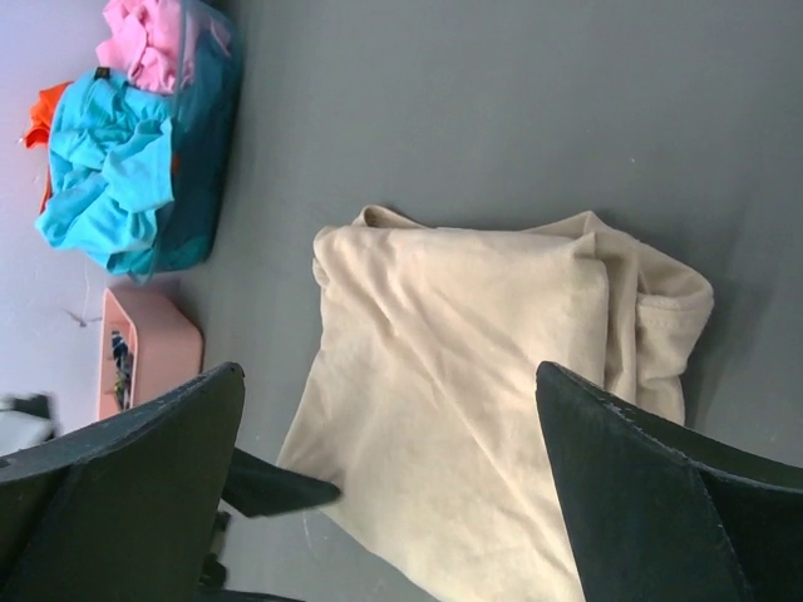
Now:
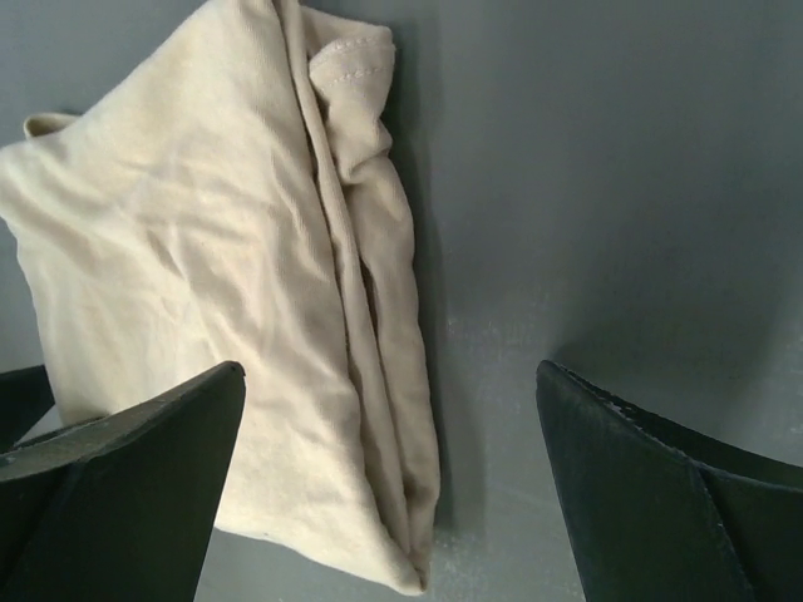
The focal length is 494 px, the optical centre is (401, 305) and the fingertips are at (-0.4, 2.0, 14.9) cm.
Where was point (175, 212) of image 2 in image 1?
[466, 348]
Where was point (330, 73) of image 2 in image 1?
[653, 317]
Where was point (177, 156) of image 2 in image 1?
[482, 311]
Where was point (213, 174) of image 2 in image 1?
[507, 337]
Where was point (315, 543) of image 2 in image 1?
out of view
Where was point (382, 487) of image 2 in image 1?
out of view
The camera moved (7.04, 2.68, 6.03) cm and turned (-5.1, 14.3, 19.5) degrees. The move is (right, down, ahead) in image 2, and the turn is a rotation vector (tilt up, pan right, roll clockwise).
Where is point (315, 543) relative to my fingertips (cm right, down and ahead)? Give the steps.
Match in image 1: out of view, so can't triangulate
Depth: about 18.0 cm
Right of the camera = (x - centre x) * depth / focal length = (315 - 401) * 18.0 / 494 = -3.1 cm
Down from the camera = (y - centre y) * depth / focal length = (543 - 305) * 18.0 / 494 = 8.7 cm
From the fingertips = (right, down, depth) - fingertips = (-3.1, 8.7, 18.0) - (-0.4, 2.0, 14.9) = (-2.7, 6.7, 3.1) cm
Would the fingertips close on that exact spot? no
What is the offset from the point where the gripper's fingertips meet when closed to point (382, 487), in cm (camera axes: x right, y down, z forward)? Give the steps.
Match in image 1: out of view, so can't triangulate
Depth: about 16.9 cm
Right of the camera = (x - centre x) * depth / focal length = (382 - 401) * 16.9 / 494 = -0.6 cm
Down from the camera = (y - centre y) * depth / focal length = (487 - 305) * 16.9 / 494 = 6.2 cm
From the fingertips = (right, down, depth) - fingertips = (-0.6, 6.2, 16.9) - (-0.4, 2.0, 14.9) = (-0.2, 4.2, 2.0) cm
Would the fingertips close on that exact spot? no
